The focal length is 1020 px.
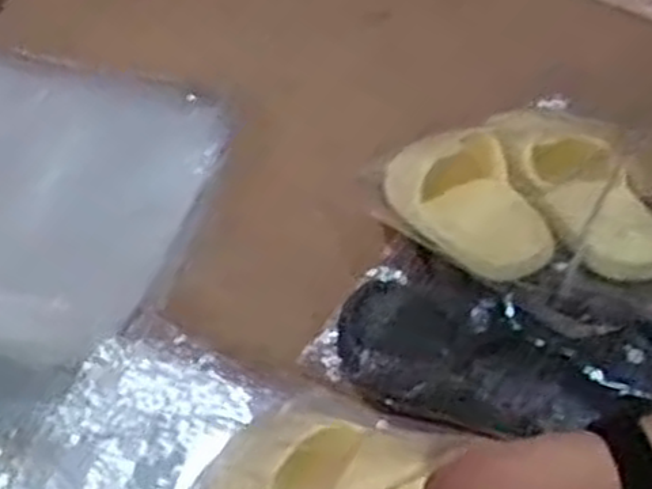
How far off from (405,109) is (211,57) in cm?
25.1

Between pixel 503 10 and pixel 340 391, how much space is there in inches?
20.66

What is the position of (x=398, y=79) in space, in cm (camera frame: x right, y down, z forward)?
(8.9, -20.3, 125.4)

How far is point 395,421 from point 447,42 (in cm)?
54.2

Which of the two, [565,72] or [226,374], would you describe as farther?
[565,72]

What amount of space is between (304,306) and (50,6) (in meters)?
0.493

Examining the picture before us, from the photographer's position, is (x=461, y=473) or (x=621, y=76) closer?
(x=461, y=473)

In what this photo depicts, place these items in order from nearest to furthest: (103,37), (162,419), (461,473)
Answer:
(461,473)
(162,419)
(103,37)

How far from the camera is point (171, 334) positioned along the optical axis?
879mm

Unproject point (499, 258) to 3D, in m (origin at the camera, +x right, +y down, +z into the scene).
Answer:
(0.145, 0.012, 0.848)

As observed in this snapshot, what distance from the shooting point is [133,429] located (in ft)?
2.702

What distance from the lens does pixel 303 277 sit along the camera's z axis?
937 millimetres

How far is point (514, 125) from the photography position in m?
0.900

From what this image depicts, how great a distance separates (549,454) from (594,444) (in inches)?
0.93

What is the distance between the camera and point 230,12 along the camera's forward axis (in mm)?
1200

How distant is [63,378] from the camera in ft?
2.883

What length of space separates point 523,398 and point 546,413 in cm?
2.3

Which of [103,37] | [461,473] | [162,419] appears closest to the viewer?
[461,473]

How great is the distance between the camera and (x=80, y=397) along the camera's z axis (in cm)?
84.1

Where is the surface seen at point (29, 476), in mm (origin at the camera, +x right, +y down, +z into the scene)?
(-233, 182, 801)

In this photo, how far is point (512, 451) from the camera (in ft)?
1.767

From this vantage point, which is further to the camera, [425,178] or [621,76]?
[621,76]

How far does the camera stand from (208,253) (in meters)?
0.904
